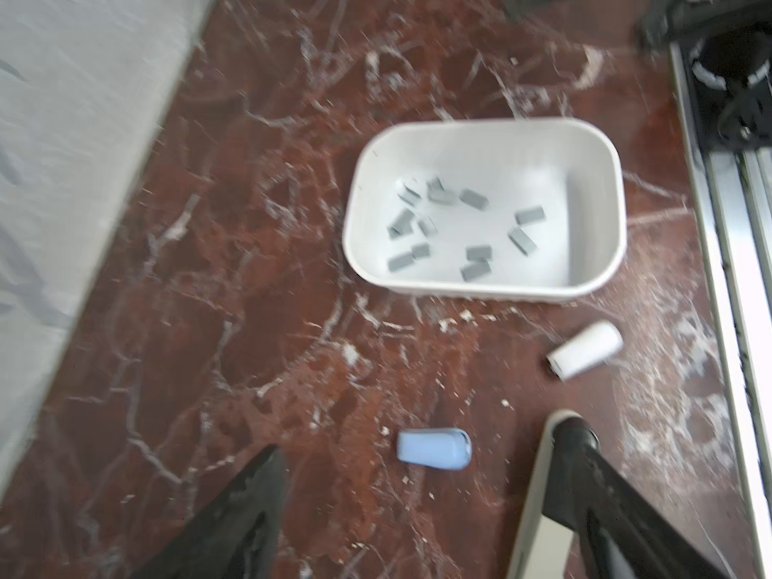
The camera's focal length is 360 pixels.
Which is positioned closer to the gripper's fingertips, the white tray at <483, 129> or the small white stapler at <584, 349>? the small white stapler
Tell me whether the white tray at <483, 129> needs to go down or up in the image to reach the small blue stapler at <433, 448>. down
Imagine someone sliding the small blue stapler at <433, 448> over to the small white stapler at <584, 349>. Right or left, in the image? right
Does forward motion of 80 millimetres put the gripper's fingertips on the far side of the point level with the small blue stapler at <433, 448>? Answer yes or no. no
